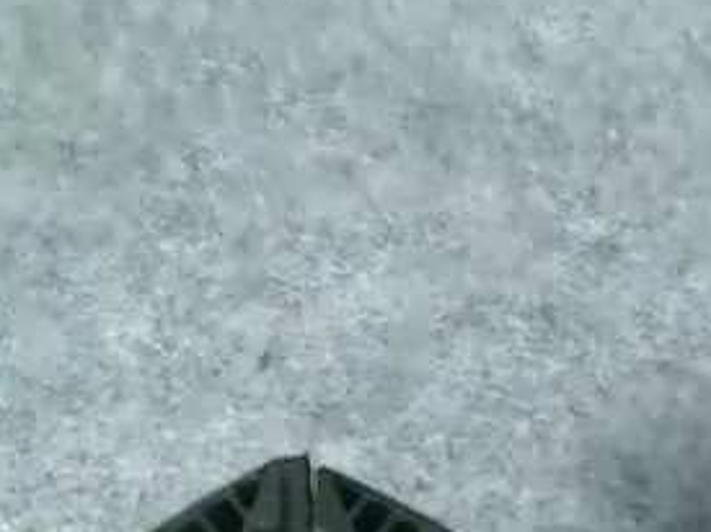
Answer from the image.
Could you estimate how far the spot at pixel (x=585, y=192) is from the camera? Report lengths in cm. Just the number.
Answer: 19.7
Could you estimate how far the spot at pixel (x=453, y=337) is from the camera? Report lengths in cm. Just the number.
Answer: 19.5
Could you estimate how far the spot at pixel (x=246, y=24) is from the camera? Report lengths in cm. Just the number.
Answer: 23.6
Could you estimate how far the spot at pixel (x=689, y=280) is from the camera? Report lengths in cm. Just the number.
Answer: 18.5
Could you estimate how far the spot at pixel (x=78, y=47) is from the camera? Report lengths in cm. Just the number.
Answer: 24.9
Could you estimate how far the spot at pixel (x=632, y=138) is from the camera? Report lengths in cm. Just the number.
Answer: 19.7
